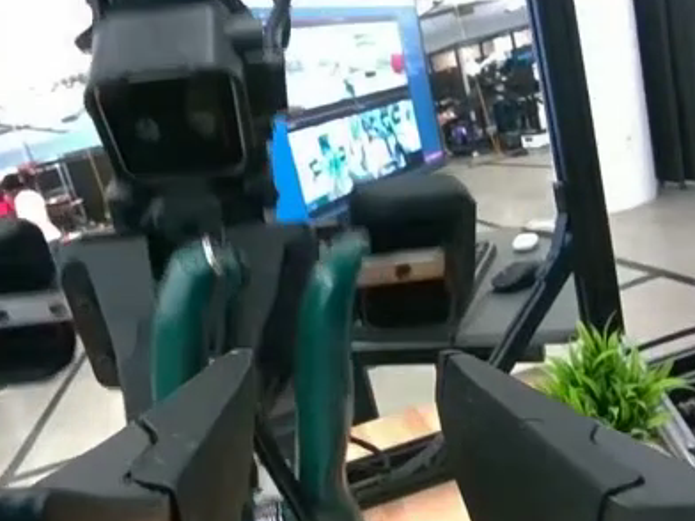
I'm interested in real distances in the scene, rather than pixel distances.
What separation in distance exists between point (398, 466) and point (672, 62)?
4.203 m

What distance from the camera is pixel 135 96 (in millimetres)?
165

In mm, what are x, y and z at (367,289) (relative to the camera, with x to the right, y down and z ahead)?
(7, 11, 207)

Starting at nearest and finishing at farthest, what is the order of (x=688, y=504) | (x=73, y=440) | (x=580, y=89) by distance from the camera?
(x=688, y=504) < (x=580, y=89) < (x=73, y=440)

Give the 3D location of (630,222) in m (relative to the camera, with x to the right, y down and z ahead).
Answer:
(1.889, -0.253, 4.038)

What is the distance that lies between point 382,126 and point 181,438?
44.74 inches

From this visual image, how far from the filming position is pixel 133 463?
0.062 metres

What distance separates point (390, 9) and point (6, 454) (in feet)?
9.828

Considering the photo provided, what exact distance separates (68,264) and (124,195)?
1.29 inches

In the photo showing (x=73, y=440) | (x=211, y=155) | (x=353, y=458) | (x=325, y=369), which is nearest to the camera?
(x=325, y=369)

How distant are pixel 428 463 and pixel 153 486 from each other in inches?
25.35

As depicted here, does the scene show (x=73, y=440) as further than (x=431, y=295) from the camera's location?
Yes

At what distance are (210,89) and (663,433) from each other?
633 millimetres

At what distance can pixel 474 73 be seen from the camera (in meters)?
4.711

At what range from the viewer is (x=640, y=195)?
4.159 metres

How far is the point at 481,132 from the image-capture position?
4815mm

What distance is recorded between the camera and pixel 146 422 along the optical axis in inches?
2.83

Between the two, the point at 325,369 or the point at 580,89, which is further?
the point at 580,89

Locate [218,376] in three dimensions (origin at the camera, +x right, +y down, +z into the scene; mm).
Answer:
(-21, 18, 90)

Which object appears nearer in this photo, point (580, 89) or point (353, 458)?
point (580, 89)

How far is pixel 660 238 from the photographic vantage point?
11.872 ft

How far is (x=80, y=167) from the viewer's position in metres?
4.329

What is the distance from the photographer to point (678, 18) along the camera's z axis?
12.695 feet
